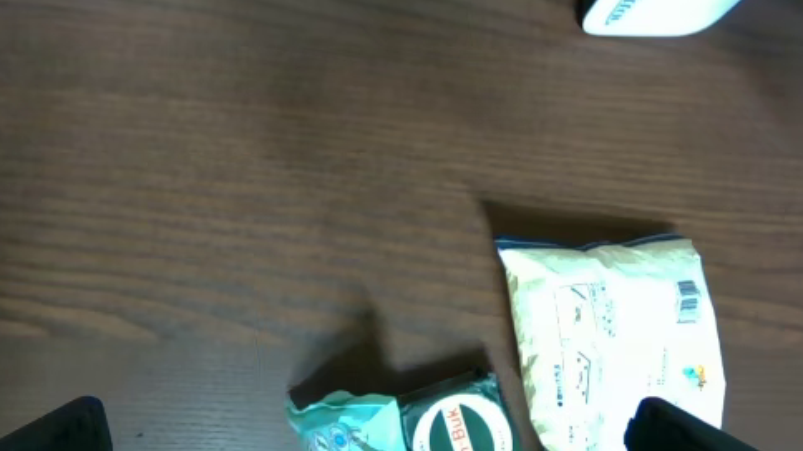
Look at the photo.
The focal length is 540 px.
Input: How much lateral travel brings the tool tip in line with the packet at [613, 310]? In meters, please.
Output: right: 0.128
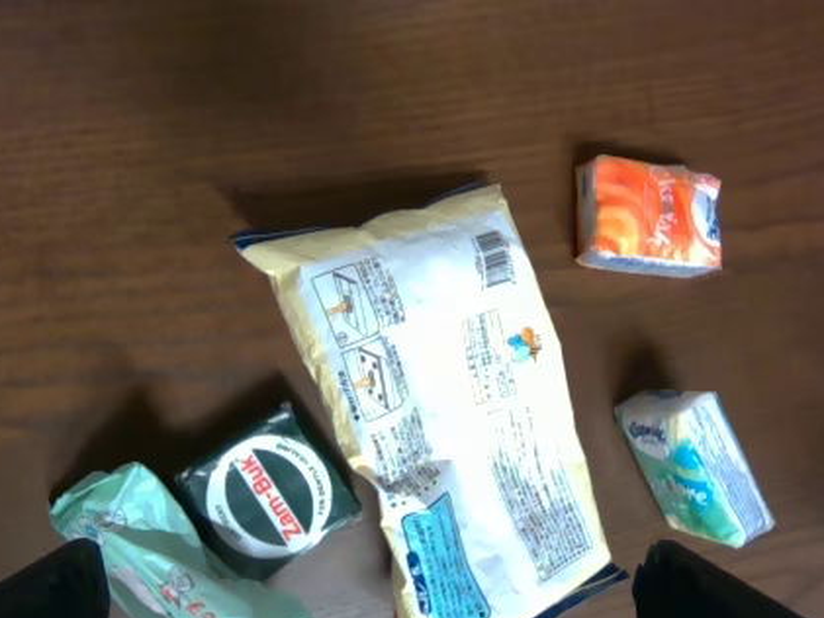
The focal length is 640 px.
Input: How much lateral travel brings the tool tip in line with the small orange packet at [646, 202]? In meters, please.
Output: right: 0.137
